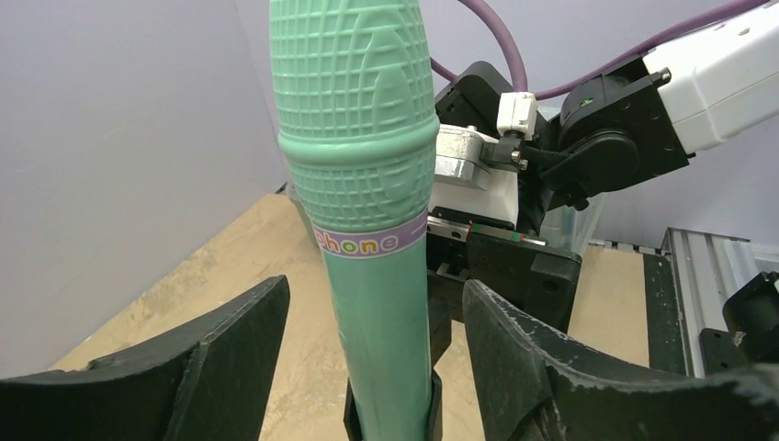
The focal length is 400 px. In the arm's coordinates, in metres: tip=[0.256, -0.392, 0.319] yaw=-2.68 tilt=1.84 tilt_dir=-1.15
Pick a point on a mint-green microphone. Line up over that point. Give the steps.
Mint-green microphone: pixel (350, 57)
Going straight down, the gripper lands: below the picture
Error right in the picture ≈ 0.009 m
Error up in the picture ≈ -0.019 m, ignoring height (the point only appears above the landing spot because of the viewpoint)
Picture right, in the arm's axes = (cos(yaw), sin(yaw)) = (cos(-2.68), sin(-2.68)) = (-0.895, -0.445)
Picture up, in the arm's axes = (-sin(yaw), cos(yaw)) = (0.445, -0.895)
Move = error right × picture right + error up × picture up = 0.009 × (-0.895, -0.445) + (-0.019) × (0.445, -0.895) = (-0.017, 0.013) m
New position = tip + move = (0.256, -0.392) + (-0.017, 0.013) = (0.239, -0.379) m
Length of the move = √((-0.017)² + 0.013²) = 0.021 m
Already lined up (within 0.02 m)? 0.021 ≥ 0.02, so no
